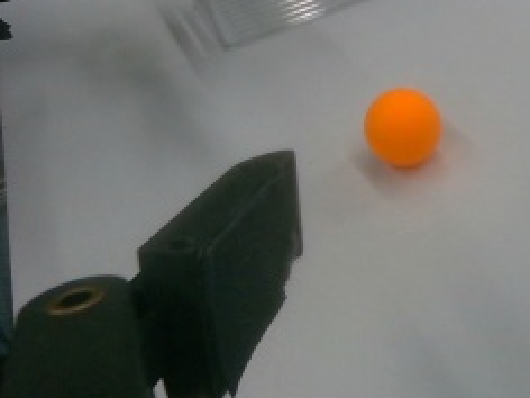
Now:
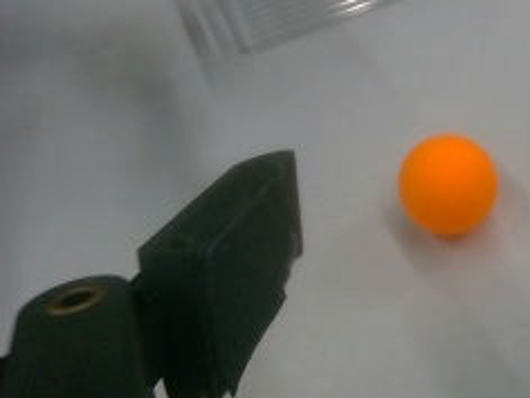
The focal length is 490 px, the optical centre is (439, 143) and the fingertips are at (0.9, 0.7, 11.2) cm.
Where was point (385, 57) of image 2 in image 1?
[347, 47]
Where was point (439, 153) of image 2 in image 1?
[395, 102]
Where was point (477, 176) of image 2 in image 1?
[424, 119]
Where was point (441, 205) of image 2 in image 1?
[398, 139]
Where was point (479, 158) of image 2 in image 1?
[426, 106]
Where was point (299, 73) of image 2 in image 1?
[275, 62]
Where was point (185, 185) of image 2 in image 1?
[185, 164]
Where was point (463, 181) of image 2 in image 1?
[414, 123]
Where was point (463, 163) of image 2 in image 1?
[414, 109]
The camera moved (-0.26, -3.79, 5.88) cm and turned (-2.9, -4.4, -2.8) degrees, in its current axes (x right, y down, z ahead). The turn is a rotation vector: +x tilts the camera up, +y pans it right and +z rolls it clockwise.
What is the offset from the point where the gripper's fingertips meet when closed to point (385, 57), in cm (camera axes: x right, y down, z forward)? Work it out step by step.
In image 1: (347, 47)
Lens distortion: small
With the camera's turn undone = (347, 47) rotated by (2.9, 4.4, 2.8) degrees = (390, 19)
Disparity in y = 19 - 57 = -38 px
Pixels from centre = 19 - 143 = -124 px
Depth = (focal length * move down - pixels from centre * move ahead) / disparity = (490 * (-3.79) - (-124) * 5.88) / (-38) = (-1857.1 - (-729.12)) / (-38) = -1127.98 / (-38) = 29.7 cm
Right of the camera = (x - centre x) * depth / focal length = (385 - 439) * 29.7 / 490 = -3.3 cm
Down from the camera = (y - centre y) * depth / focal length = (57 - 143) * 29.7 / 490 = -5.2 cm
Offset = (right, down, depth) - fingertips = (-3.3, -5.2, 29.7) - (0.9, 0.7, 11.2) = (-4.2, -5.9, 18.5) cm
Between the fingers? no
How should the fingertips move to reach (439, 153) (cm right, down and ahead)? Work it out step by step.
In image 1: (395, 102)
Lens distortion: small
With the camera's turn undone = (395, 102) rotated by (2.9, 4.4, 2.8) degrees = (435, 76)
Disparity in y = 76 - 153 = -77 px
Pixels from centre = 76 - 143 = -67 px
Depth = (focal length * move down - pixels from centre * move ahead) / disparity = (490 * (-3.79) - (-67) * 5.88) / (-77) = (-1857.1 - (-393.96)) / (-77) = -1463.14 / (-77) = 19.0 cm
Right of the camera = (x - centre x) * depth / focal length = (439 - 439) * 19.0 / 490 = 0.0 cm
Down from the camera = (y - centre y) * depth / focal length = (153 - 143) * 19.0 / 490 = 0.4 cm
Offset = (right, down, depth) - fingertips = (0.0, 0.4, 19.0) - (0.9, 0.7, 11.2) = (-0.9, -0.3, 7.8) cm
Between the fingers? no
